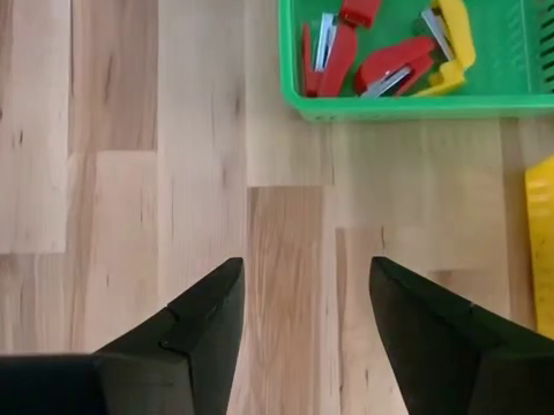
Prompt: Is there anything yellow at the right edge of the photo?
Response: Yes, there is.

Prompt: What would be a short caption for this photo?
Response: Gripper above a wooden surface near a bin

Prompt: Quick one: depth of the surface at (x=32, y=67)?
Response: 18.5 centimeters

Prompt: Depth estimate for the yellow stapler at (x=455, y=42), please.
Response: 17.8 centimeters

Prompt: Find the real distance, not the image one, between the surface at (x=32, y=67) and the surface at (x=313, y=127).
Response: 14.3 centimeters

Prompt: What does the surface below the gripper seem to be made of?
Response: It seems to be made of wood, or something with a wood-grain finish.

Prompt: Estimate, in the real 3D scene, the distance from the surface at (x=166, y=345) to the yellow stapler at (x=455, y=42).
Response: 18.6 centimeters

